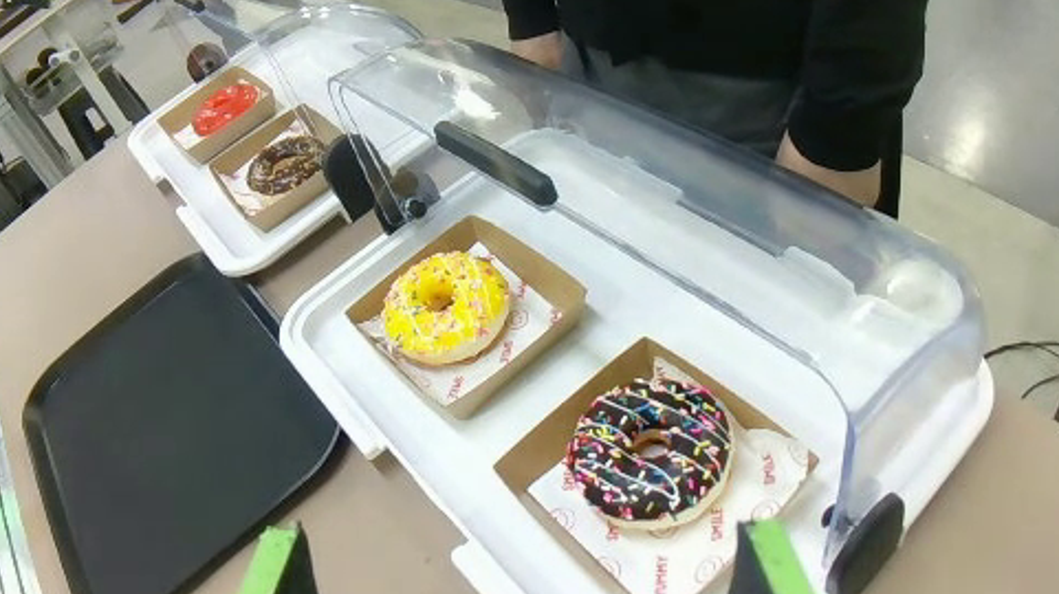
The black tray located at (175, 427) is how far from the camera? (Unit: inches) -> 26.3 in, roughly.
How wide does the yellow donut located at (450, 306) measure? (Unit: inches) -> Best guess: 3.4 in.
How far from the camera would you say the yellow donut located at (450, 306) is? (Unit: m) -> Roughly 0.562 m.
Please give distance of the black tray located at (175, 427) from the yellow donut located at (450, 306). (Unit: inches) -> 11.4 in
